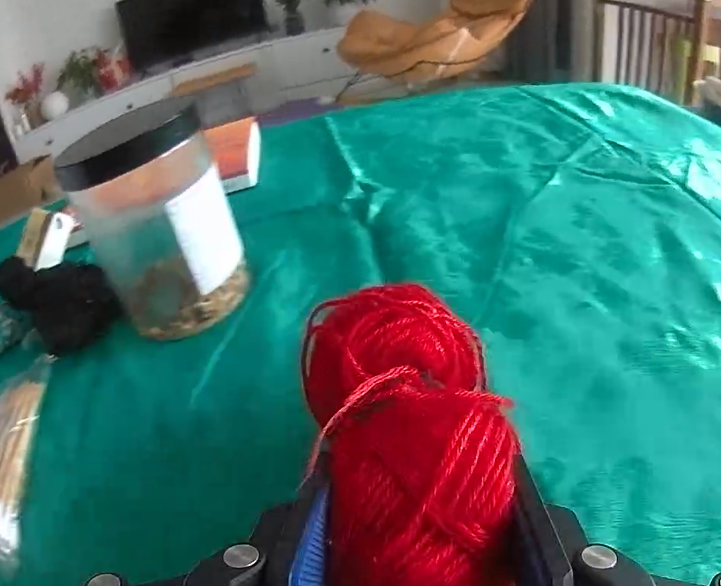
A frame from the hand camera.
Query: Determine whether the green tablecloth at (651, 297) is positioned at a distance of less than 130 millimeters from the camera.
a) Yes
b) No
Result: b
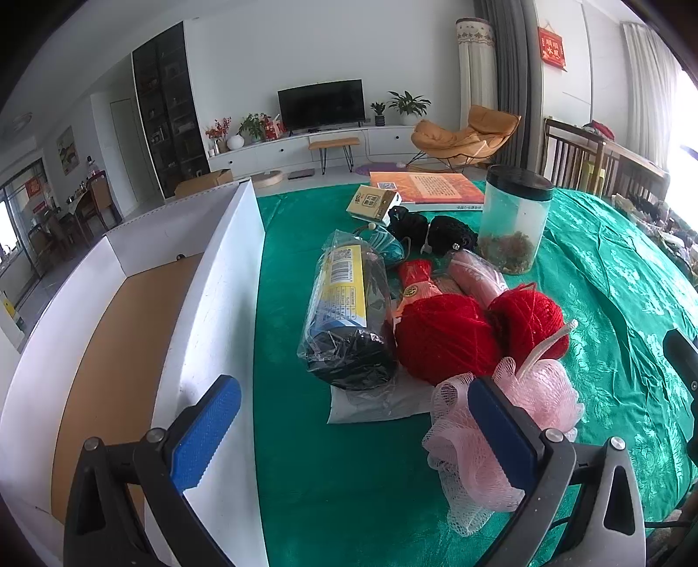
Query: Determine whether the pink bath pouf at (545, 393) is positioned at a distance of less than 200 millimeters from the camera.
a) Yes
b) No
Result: a
